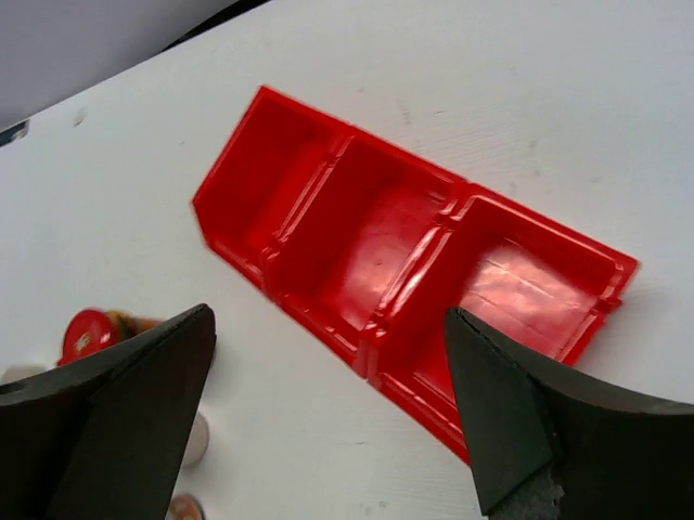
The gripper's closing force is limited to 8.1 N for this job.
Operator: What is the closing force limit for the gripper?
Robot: The closing force limit is 8.1 N.
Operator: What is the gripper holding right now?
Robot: Nothing, it looks empty.
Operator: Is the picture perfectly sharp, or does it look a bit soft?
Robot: It looks a bit soft, though the main shapes are still clear.
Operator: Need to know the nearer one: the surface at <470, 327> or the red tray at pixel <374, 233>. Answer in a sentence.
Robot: Between the red tray at pixel <374, 233> and the surface at <470, 327>, the nearer to the camera turns out to be the surface at <470, 327>.
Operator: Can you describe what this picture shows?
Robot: Two dark gripper fingers reach over a white surface with joined red open bins on it and a few small items partly hidden at the lower left.
